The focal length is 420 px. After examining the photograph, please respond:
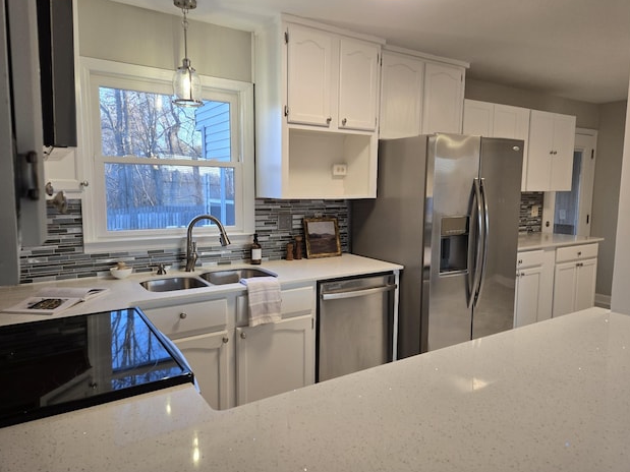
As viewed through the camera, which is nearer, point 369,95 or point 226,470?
point 226,470

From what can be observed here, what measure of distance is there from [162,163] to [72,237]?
656 millimetres

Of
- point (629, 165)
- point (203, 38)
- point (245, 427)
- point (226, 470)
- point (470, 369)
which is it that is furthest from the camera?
point (203, 38)

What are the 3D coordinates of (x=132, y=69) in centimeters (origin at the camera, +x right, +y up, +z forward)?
(-105, 96, 242)

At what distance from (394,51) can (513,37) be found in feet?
2.65

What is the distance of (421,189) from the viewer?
2685 mm

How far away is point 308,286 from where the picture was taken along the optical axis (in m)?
2.44

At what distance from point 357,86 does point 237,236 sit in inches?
51.0

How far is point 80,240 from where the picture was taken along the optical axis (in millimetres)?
2349

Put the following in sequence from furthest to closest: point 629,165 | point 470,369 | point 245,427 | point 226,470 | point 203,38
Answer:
point 203,38
point 629,165
point 470,369
point 245,427
point 226,470

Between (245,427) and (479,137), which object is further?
(479,137)

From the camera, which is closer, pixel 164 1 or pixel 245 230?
pixel 164 1

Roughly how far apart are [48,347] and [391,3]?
2.30 meters

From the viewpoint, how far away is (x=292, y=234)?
3.07 meters

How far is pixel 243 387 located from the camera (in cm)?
225

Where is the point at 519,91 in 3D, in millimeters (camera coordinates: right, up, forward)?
(2153, 1527, 4384)

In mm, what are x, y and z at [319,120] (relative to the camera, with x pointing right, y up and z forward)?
(27, 743, 2689)

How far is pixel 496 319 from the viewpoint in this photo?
10.1ft

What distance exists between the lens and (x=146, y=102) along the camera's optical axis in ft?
8.28

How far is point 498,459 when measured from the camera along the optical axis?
72cm

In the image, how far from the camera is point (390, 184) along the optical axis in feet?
9.68

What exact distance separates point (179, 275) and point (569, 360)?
6.61 feet

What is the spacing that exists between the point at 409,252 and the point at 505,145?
3.39ft
